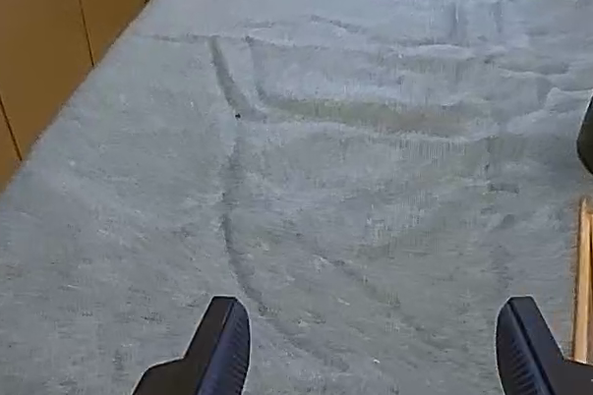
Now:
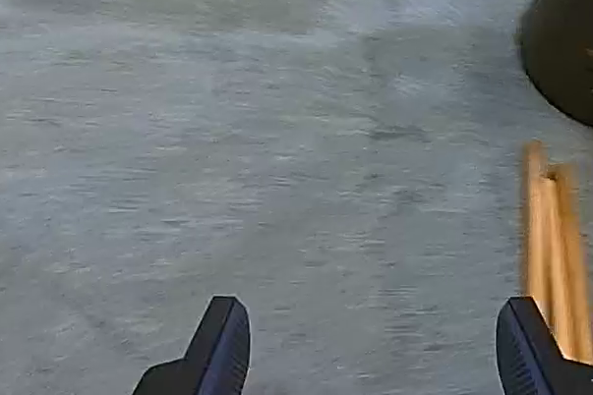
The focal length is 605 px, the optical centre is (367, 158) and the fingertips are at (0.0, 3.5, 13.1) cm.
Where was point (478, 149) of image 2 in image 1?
[551, 200]
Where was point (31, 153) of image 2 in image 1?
[291, 183]
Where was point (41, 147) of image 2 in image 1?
[297, 181]
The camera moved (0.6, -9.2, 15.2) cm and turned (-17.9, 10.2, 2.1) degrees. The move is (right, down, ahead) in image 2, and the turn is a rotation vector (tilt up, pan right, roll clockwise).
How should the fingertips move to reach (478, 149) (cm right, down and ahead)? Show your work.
Same point in image 1: (551, 200)
Lens distortion: small
Corrected for the turn = (551, 200) rotated by (17.9, -10.2, -2.1) degrees = (439, 5)
Disparity in y = 5 - 149 = -144 px
Pixels from centre = 5 - 158 = -153 px
Depth = (focal length * move down - pixels from centre * move ahead) / disparity = (605 * (-9.2) - (-153) * 15.2) / (-144) = (-5566 - (-2325.6)) / (-144) = -3240.4 / (-144) = 22.5 cm
Right of the camera = (x - centre x) * depth / focal length = (478 - 367) * 22.5 / 605 = 4.1 cm
Down from the camera = (y - centre y) * depth / focal length = (149 - 158) * 22.5 / 605 = -0.3 cm
Offset = (right, down, depth) - fingertips = (4.1, -0.3, 22.5) - (0.0, 3.5, 13.1) = (4.1, -3.8, 9.4) cm
Between the fingers? no
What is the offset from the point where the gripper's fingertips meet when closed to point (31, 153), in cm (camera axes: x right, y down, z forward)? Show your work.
Same point in image 1: (291, 183)
Lens distortion: large, but it mostly cancels out here
Corrected for the turn = (291, 183) rotated by (17.9, -10.2, -2.1) degrees = (169, -8)
Disparity in y = -8 - 153 = -161 px
Pixels from centre = -8 - 158 = -166 px
Depth = (focal length * move down - pixels from centre * move ahead) / disparity = (605 * (-9.2) - (-166) * 15.2) / (-161) = (-5566 - (-2523.2)) / (-161) = -3042.8 / (-161) = 18.9 cm
Right of the camera: about -11.8 cm
Down from the camera: about -0.2 cm
Offset = (right, down, depth) - fingertips = (-11.8, -0.2, 18.9) - (0.0, 3.5, 13.1) = (-11.8, -3.7, 5.8) cm
Between the fingers? no
